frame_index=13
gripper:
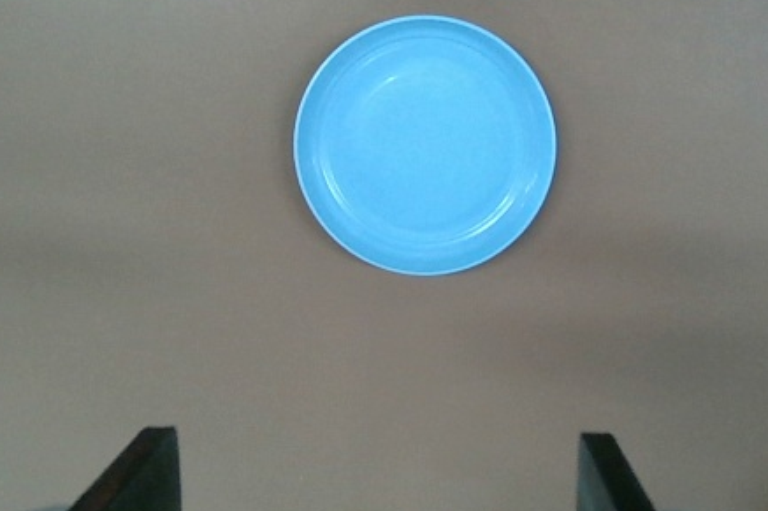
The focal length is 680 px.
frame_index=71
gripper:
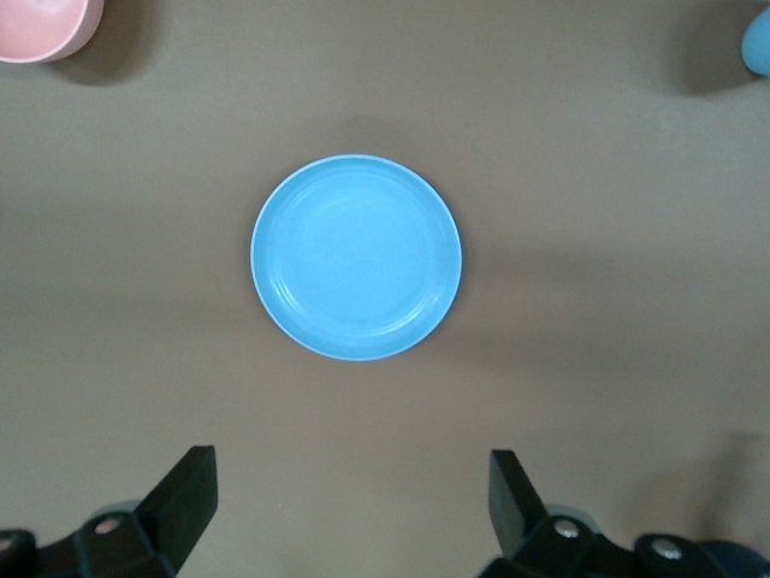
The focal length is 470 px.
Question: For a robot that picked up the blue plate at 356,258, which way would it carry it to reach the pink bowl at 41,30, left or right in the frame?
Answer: left

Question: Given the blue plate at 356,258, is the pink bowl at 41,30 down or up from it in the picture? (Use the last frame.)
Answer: up

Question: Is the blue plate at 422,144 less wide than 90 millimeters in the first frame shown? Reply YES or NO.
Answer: NO

